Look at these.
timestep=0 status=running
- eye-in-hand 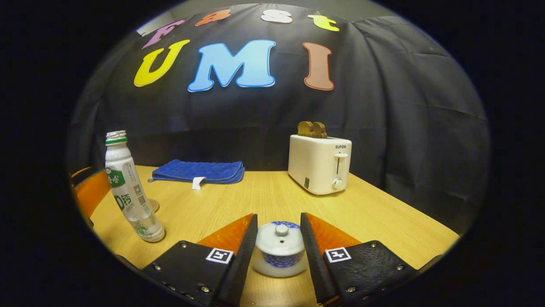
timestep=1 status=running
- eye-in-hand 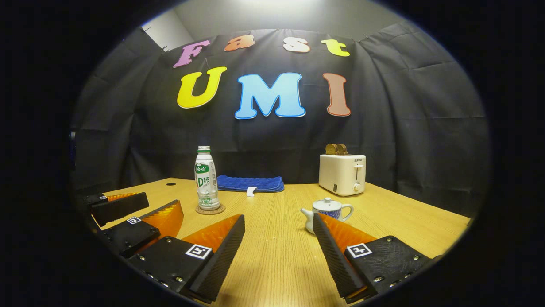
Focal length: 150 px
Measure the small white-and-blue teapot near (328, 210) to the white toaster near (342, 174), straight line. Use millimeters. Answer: 261 millimeters
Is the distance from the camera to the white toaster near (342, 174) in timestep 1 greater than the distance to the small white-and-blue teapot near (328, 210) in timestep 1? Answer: yep
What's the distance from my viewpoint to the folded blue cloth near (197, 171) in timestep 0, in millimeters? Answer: 456 millimeters
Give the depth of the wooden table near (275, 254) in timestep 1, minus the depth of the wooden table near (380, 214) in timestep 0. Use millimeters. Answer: -34 millimeters
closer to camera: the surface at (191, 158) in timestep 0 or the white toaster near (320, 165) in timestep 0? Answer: the white toaster near (320, 165) in timestep 0
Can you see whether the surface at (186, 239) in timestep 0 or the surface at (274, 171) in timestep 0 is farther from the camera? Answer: the surface at (274, 171) in timestep 0
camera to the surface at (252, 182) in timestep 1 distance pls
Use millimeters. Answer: 614 millimeters
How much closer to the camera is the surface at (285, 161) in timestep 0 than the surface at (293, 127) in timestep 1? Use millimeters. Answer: 101 millimeters
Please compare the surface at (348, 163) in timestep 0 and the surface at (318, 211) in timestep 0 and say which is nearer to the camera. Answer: the surface at (318, 211) in timestep 0
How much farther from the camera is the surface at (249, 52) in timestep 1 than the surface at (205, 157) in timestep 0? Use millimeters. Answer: 153 millimeters
